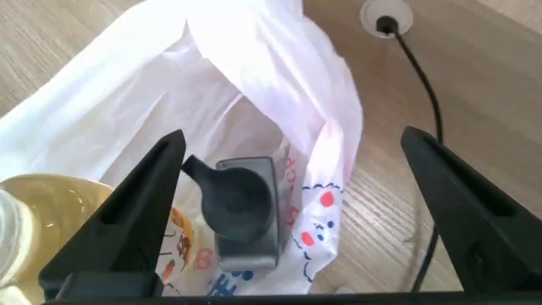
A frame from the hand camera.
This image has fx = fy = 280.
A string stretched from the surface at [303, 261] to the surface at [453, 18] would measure 33.0 centimeters.
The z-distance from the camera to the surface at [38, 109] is 21.6 centimeters.
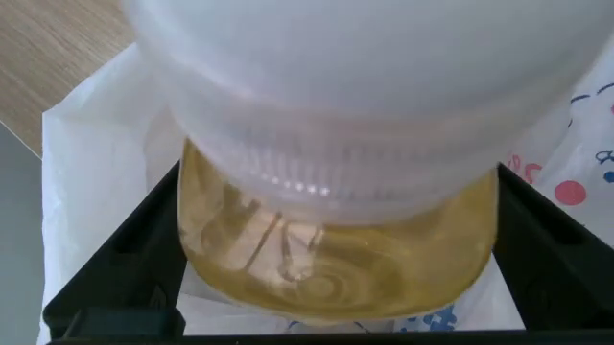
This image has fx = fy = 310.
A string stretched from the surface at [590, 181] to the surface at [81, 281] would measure 19.9 centimeters.
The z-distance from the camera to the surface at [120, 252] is 7.7 centimeters.
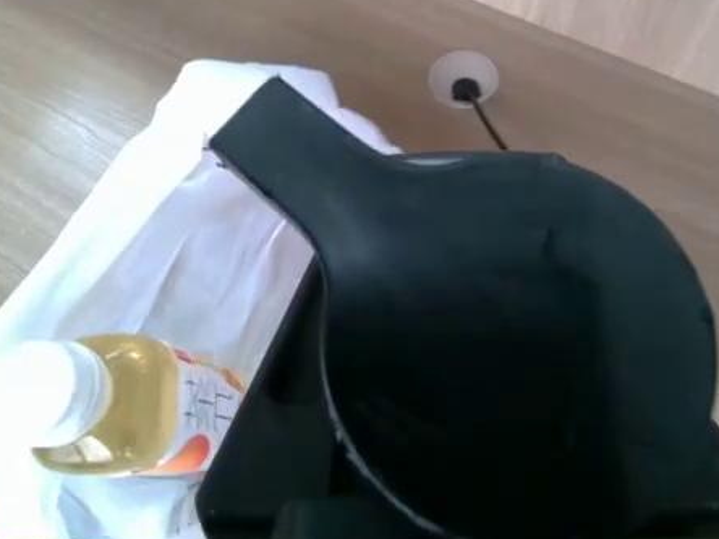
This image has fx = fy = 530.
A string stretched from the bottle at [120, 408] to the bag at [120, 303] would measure 16.9 centimeters.
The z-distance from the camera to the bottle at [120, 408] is 23.0 centimeters.
